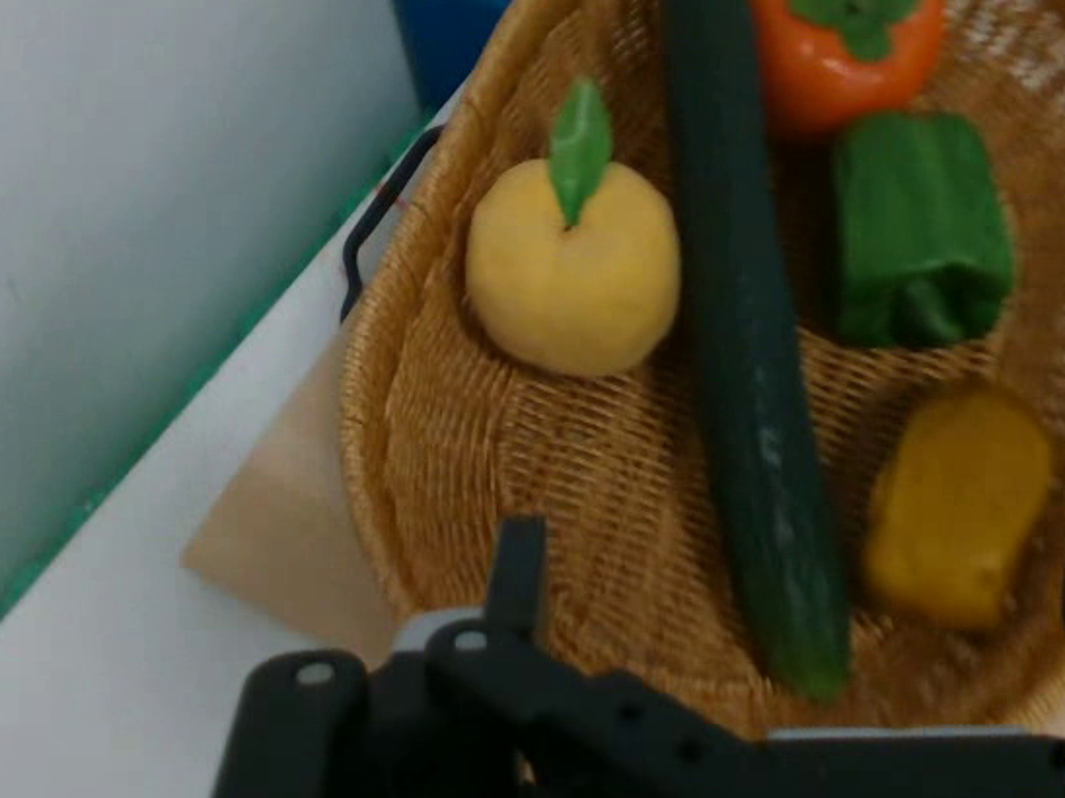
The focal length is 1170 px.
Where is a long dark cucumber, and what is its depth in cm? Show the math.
Pixel: (746, 372)
Edges: (689, 332), (795, 315)
Span in pixels = sqrt((795 - 689)^2 + (332 - 315)^2) = 107 px
Actual span: about 3.7 cm
Depth = focal length * actual span / span in pixels = 1170 * 3.7 / 107 = 40.5 cm
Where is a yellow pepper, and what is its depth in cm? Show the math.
Pixel: (956, 508)
Edges: (915, 614), (1000, 390)
Span in pixels = sqrt((1000 - 915)^2 + (614 - 390)^2) = 240 px
Actual span: about 8.4 cm
Depth = focal length * actual span / span in pixels = 1170 * 8.4 / 240 = 41.0 cm
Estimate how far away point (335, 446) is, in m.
0.460
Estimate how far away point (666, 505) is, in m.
0.443
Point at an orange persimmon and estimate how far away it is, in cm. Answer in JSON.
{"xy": [845, 22], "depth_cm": 45.0}
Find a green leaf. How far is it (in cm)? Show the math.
Pixel: (581, 145)
Edges: (581, 80), (581, 215)
Span in pixels = 215 - 80 = 135 px
Actual span: about 5.0 cm
Depth = focal length * actual span / span in pixels = 1170 * 5.0 / 135 = 43.3 cm
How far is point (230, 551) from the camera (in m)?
0.444
